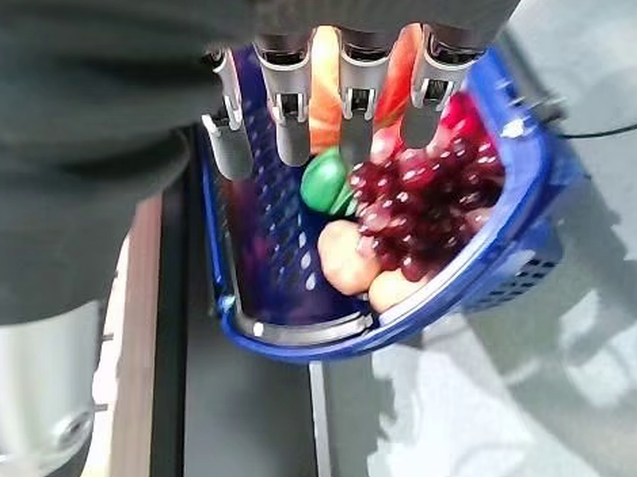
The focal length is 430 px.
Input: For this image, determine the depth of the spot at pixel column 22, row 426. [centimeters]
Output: roughly 6.1 cm
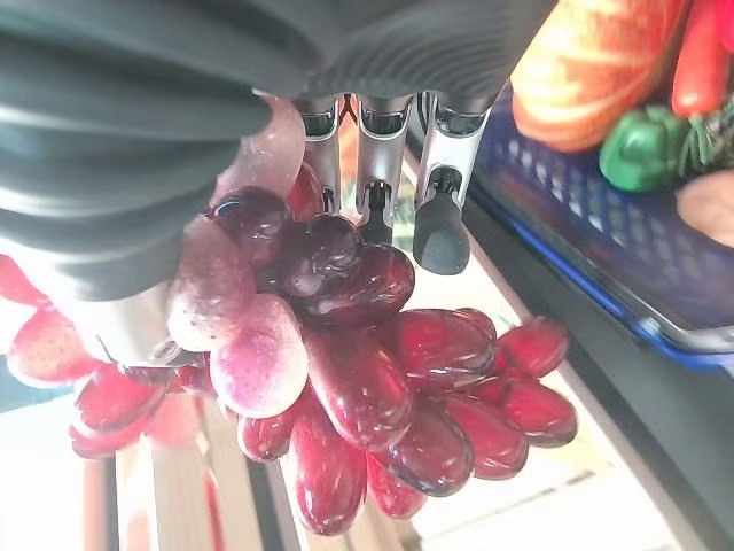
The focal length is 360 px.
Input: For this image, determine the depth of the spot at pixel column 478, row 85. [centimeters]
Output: roughly 8.7 cm
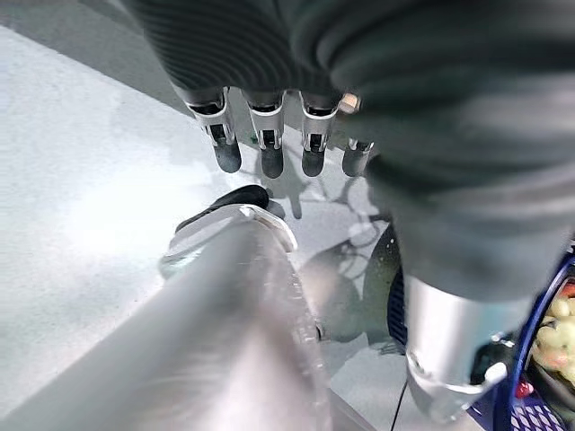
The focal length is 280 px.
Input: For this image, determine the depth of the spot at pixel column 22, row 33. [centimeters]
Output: roughly 46.6 cm
